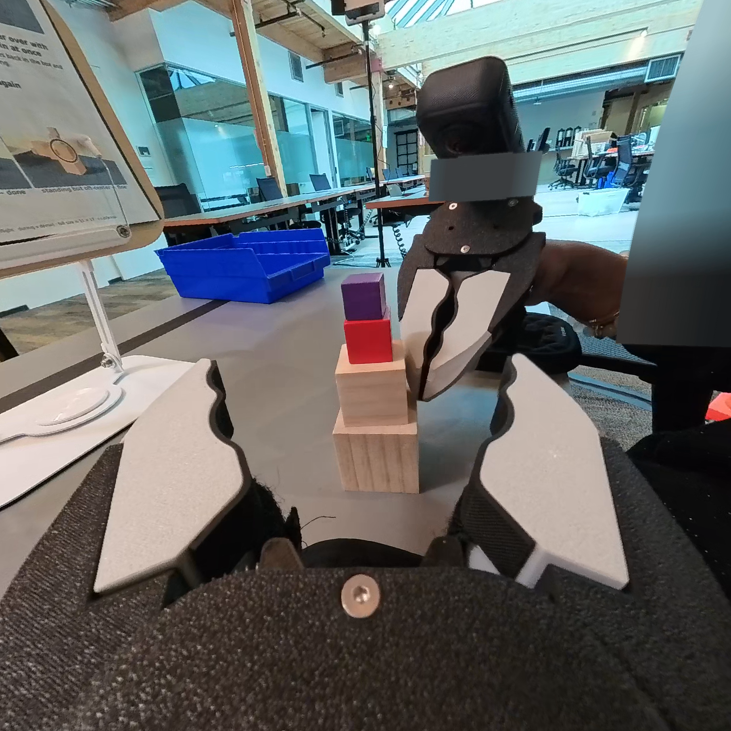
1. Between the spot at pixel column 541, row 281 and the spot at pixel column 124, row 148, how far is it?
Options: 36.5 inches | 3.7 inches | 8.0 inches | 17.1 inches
17.1 inches
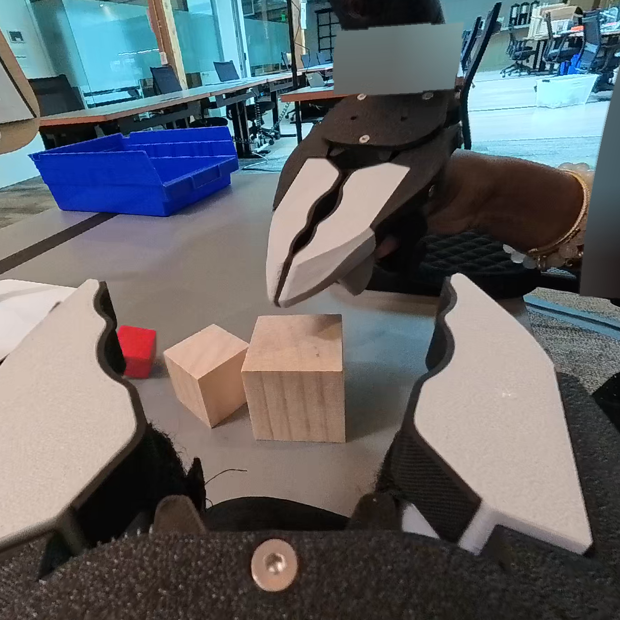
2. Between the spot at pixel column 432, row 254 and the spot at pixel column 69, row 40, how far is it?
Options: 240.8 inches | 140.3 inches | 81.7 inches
240.8 inches
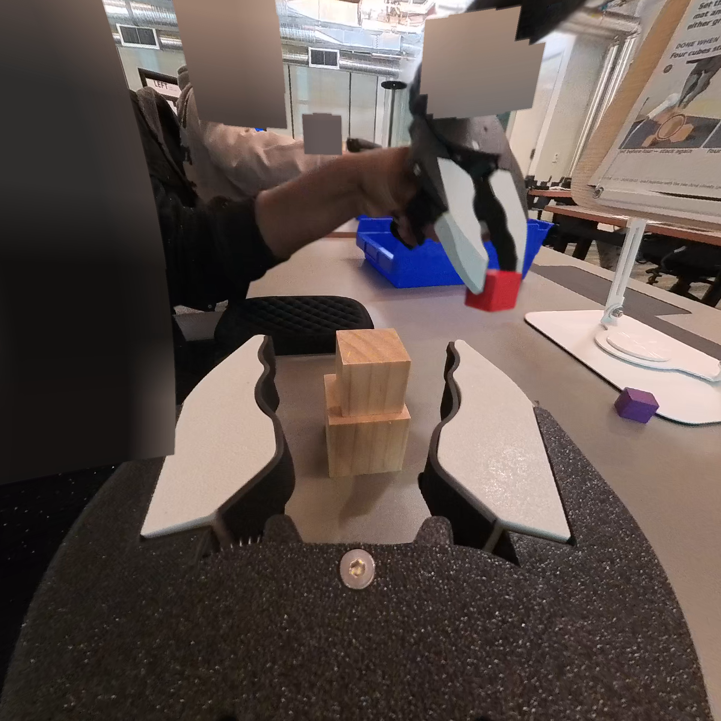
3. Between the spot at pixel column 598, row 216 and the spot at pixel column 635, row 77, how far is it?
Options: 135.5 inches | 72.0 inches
72.0 inches
